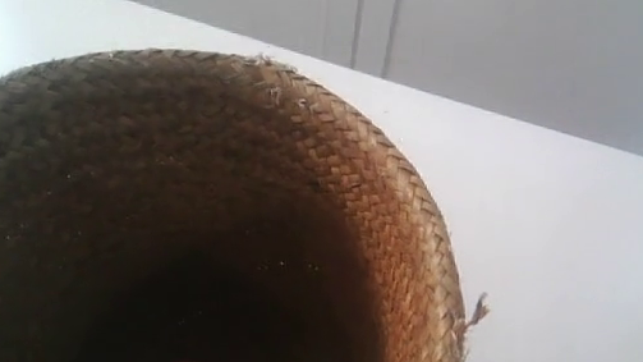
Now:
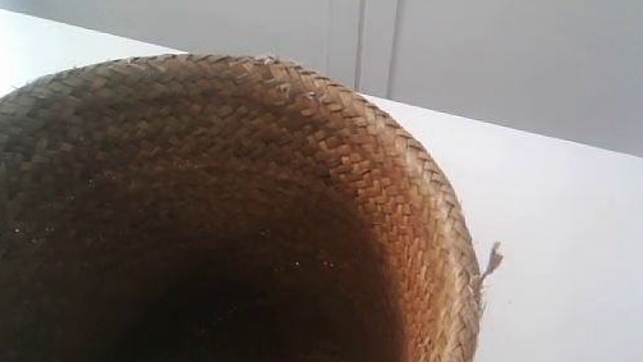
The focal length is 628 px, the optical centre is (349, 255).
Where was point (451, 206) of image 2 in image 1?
[440, 240]
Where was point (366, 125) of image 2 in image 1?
[357, 141]
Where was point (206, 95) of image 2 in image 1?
[192, 93]
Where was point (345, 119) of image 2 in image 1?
[337, 131]
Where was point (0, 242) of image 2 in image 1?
out of view
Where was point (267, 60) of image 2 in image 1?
[258, 61]
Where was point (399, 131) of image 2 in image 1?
[391, 150]
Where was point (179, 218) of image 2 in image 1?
[161, 213]
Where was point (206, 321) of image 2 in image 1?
[186, 311]
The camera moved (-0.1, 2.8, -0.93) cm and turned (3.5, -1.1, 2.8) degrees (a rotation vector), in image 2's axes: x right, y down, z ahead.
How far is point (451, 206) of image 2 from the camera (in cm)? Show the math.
Match in image 1: (440, 240)
Lens distortion: small
Corrected for the turn = (440, 240) rotated by (-3.5, 1.1, -2.8) degrees = (452, 274)
Parallax in y = 274 − 206 = 68 px
Pixels from centre = 274 − 255 = 19 px
Depth = (focal length × move down − pixels from centre × move ahead) / parallax = (628 × 2.8 − 19 × (-0.93)) / 68 = (1758.4 − (-17.67)) / 68 = 1776.07 / 68 = 26.1 cm
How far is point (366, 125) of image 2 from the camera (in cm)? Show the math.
Match in image 1: (357, 141)
Lens distortion: small
Corrected for the turn = (357, 141) rotated by (-3.5, 1.1, -2.8) degrees = (364, 180)
Parallax in y = 180 − 125 = 55 px
Pixels from centre = 180 − 255 = -75 px
Depth = (focal length × move down − pixels from centre × move ahead) / parallax = (628 × 2.8 − (-75) × (-0.93)) / 55 = (1758.4 − 69.75) / 55 = 1688.65 / 55 = 30.7 cm
